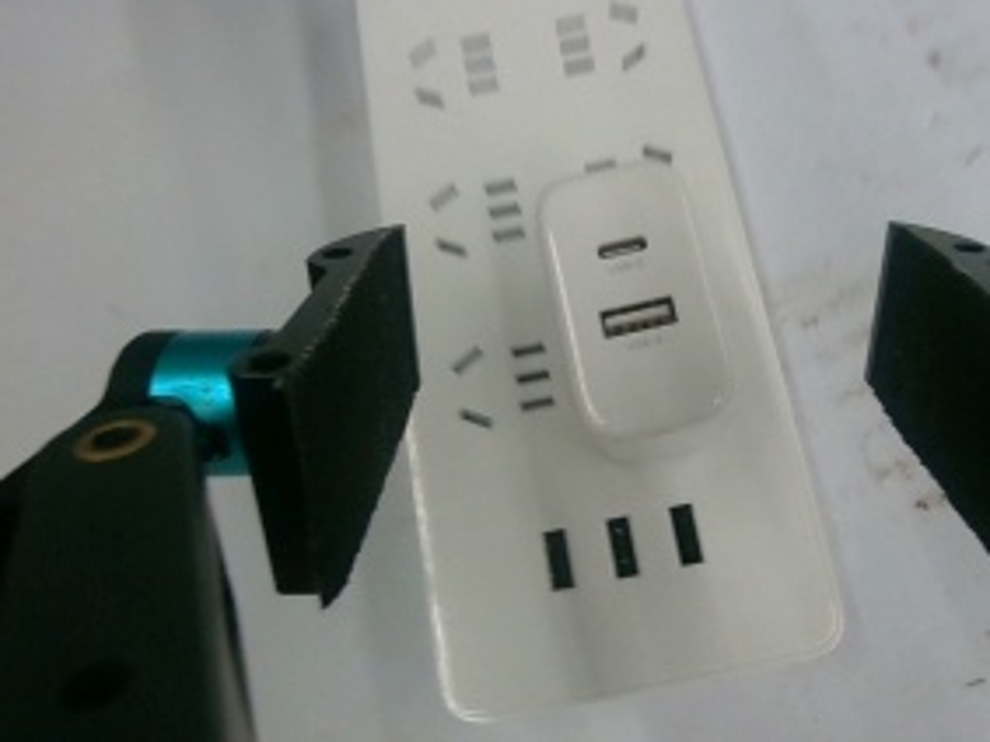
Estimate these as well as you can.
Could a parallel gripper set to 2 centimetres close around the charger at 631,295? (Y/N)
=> N
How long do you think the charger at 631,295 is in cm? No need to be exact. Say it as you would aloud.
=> seven centimetres
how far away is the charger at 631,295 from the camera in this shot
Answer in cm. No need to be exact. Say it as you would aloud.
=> eighteen centimetres
